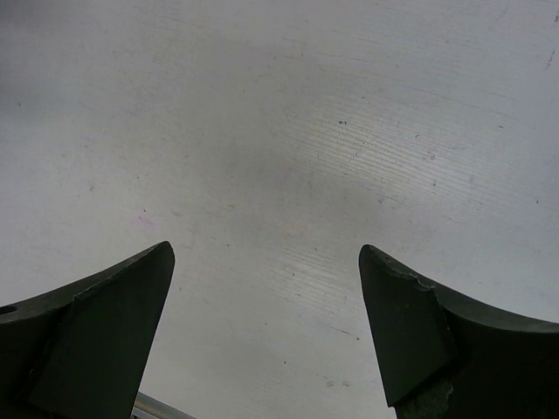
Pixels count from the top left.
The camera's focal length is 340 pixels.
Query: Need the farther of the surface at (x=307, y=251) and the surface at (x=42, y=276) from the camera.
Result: The surface at (x=42, y=276).
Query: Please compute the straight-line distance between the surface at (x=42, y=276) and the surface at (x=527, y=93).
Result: Roughly 51.9 centimeters.
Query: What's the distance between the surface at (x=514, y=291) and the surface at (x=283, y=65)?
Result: Roughly 28.4 centimeters.
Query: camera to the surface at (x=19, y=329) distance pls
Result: Roughly 6.2 centimeters.
